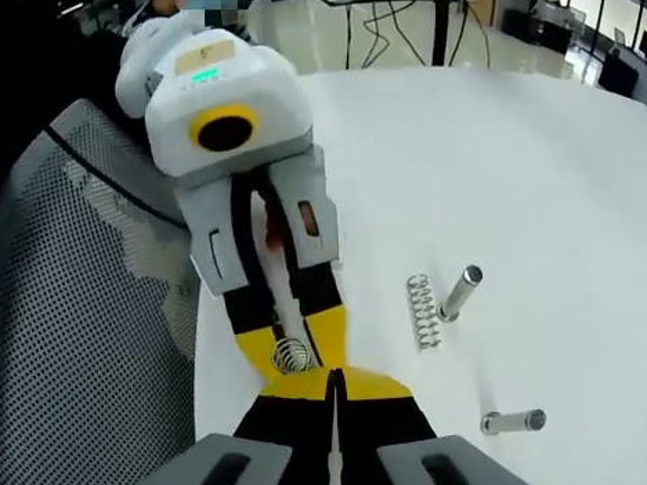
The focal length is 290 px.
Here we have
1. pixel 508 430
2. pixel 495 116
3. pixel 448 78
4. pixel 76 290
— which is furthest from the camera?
pixel 448 78

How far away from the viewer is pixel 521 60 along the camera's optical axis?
2187 millimetres

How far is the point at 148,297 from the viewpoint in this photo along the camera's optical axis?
19.7 cm

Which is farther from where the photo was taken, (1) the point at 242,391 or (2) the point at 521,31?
(2) the point at 521,31

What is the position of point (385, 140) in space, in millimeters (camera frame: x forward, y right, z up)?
(310, 69, 115)

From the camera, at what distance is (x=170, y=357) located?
19.7 cm

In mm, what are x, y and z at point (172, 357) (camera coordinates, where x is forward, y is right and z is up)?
(198, -121, -91)

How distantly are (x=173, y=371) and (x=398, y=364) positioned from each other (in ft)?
0.559

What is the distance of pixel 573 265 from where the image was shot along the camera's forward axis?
0.193 metres

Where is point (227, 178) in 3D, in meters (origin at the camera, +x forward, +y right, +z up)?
(0.143, -0.049, 0.033)

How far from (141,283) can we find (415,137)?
312 mm

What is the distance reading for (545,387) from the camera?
0.471ft

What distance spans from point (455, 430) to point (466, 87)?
46.5 cm

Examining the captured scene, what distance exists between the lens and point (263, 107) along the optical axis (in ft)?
0.327

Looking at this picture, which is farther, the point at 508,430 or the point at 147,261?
the point at 147,261

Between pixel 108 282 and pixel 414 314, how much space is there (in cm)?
21.8

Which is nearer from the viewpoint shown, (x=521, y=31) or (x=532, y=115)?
(x=532, y=115)

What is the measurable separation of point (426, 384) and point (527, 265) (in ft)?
0.433

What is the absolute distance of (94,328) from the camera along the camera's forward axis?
0.145 meters

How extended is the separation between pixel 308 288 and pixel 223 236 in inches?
1.98

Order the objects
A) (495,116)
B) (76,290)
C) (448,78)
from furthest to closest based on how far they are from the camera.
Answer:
(448,78)
(495,116)
(76,290)

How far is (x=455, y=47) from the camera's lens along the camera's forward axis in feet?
7.385

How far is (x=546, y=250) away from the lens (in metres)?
0.206
